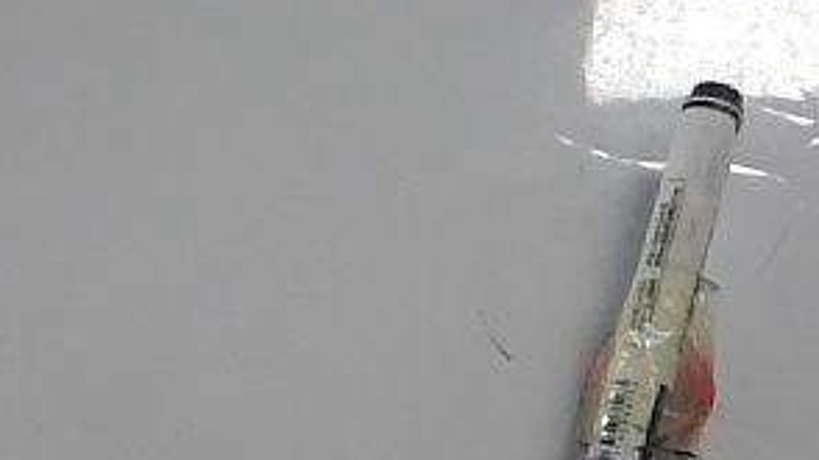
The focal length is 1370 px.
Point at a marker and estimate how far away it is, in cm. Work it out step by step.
Location: (647, 355)
Endpoints: (610, 347), (680, 367)
Size in pixels = √((680 - 610)² + (367 - 347)²) = 73 px
Real size ≈ 1.7 cm
Depth = focal length × real size / size in pixels = 1370 × 1.7 / 73 = 31.9 cm
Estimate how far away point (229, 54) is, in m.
0.38
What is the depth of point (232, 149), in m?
0.36
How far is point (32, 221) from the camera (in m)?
0.35
